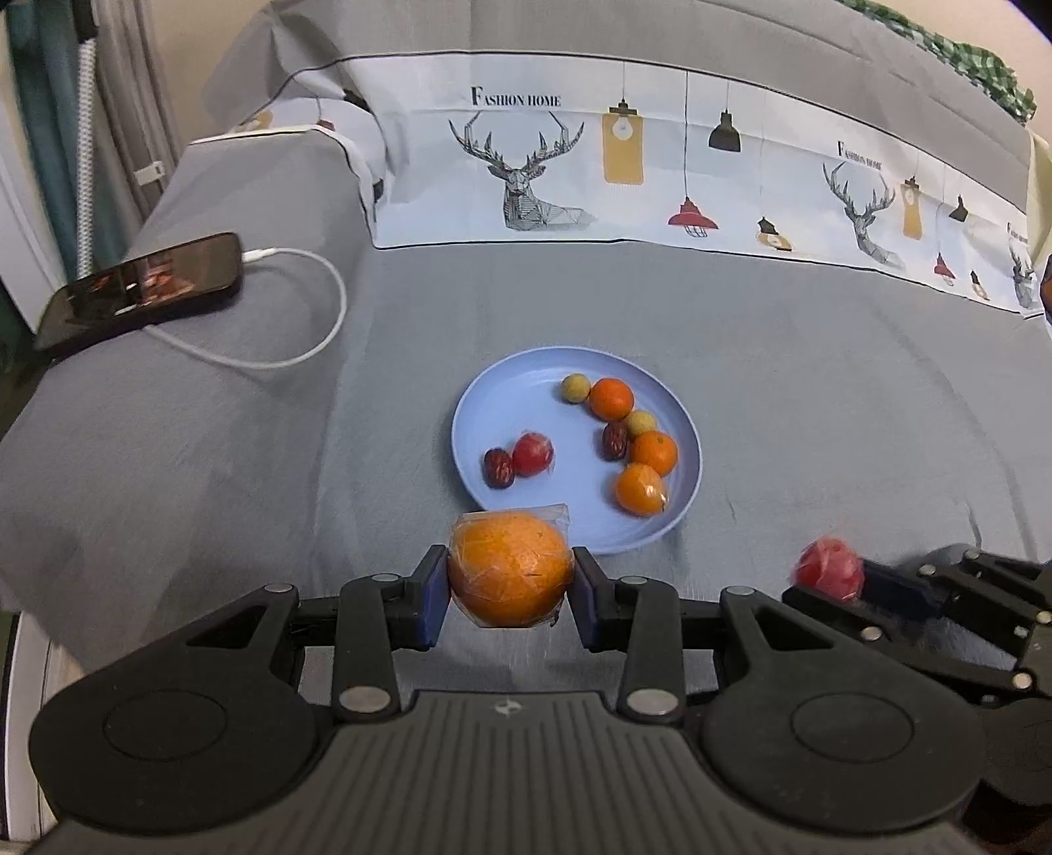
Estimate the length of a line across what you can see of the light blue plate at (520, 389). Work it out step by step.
Real size ≈ 20.2 cm
Opposite edges: (461, 396), (698, 492)
Size in the image = sqrt((698 - 461)^2 + (492 - 396)^2) = 256 px
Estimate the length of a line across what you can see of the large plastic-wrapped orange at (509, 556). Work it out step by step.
Real size ≈ 3.3 cm
Opposite edges: (506, 510), (516, 628)
Size in the image = sqrt((516 - 506)^2 + (628 - 510)^2) = 118 px
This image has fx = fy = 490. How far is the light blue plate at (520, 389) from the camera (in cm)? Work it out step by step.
Depth = focal length * real size / size in the image = 490 * 20.2 / 256 = 38.7 cm
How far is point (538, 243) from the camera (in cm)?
58.6
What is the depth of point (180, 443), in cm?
21.7
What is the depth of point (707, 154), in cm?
61.1
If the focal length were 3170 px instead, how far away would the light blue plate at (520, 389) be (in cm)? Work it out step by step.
Depth = focal length * real size / size in the image = 3170 * 20.2 / 256 = 250.1 cm
